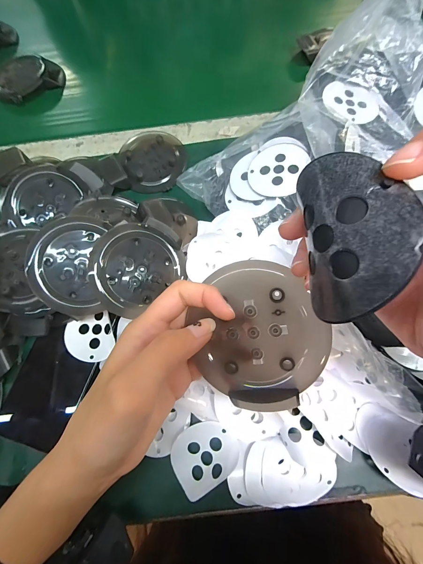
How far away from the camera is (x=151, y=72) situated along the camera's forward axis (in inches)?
27.59

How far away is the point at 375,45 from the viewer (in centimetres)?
25.4

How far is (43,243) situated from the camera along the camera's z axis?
0.761 ft

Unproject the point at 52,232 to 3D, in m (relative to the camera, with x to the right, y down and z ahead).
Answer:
(-0.143, -0.044, 0.236)

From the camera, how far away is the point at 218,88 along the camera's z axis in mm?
763

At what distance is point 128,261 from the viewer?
0.793 feet

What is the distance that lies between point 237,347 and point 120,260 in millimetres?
135

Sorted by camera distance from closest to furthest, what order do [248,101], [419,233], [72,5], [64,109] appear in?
[419,233], [72,5], [64,109], [248,101]

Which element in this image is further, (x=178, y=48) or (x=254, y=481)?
(x=178, y=48)

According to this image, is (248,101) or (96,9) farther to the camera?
(248,101)

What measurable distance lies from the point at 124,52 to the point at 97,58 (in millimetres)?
67

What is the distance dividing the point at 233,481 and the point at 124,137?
40.5 cm

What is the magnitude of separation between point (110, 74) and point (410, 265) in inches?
32.97

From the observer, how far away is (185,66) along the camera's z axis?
2.315 ft

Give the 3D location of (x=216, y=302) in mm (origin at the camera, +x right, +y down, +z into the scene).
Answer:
(3, 12, 152)

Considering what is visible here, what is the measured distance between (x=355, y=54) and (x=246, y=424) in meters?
0.361

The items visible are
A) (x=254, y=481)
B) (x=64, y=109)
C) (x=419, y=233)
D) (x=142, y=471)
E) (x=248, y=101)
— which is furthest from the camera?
(x=248, y=101)

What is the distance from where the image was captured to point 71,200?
28.5 cm

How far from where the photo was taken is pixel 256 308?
16.6 centimetres

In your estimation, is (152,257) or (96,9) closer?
(152,257)

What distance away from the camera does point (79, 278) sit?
241 millimetres

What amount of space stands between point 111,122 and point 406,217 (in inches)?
34.23

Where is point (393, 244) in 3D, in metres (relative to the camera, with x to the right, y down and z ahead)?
(0.058, -0.012, 0.084)
